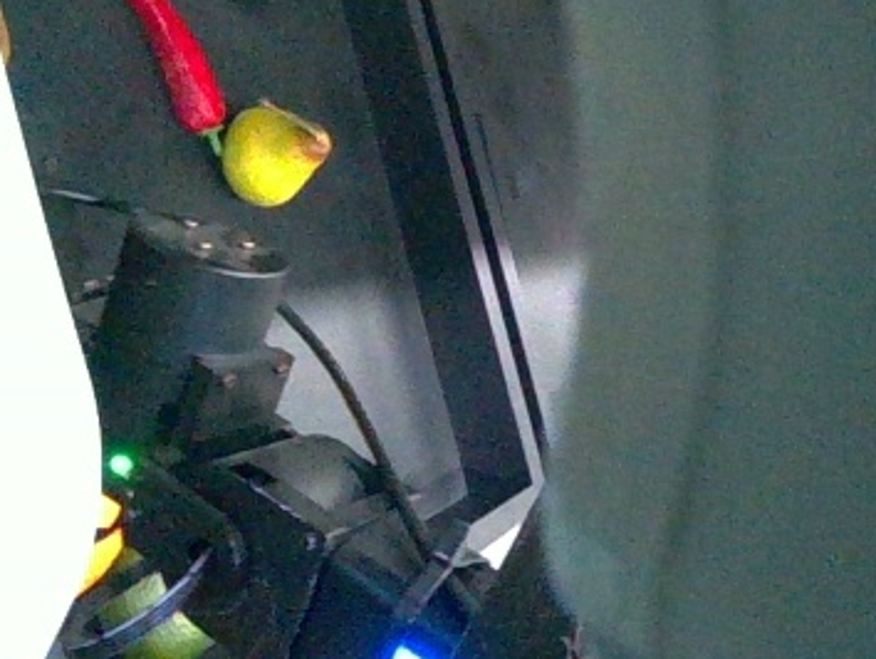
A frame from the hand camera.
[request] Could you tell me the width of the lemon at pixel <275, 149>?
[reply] 65 mm
